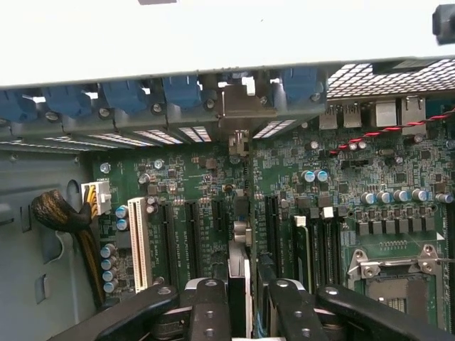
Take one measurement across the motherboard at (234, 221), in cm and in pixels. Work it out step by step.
True size: about 27.6 cm
Endpoints: (99, 219), (448, 225)
Apparent size = sqrt((448 - 99)^2 + (225 - 219)^2) = 349 px
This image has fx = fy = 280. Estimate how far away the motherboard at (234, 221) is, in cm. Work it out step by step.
Depth = focal length * true size / apparent size = 280 * 27.6 / 349 = 22.1 cm
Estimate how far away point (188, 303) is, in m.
0.101
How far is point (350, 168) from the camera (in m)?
0.217
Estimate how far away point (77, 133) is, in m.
0.113
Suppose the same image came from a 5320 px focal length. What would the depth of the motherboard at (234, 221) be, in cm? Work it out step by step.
Depth = focal length * true size / apparent size = 5320 * 27.6 / 349 = 420.7 cm
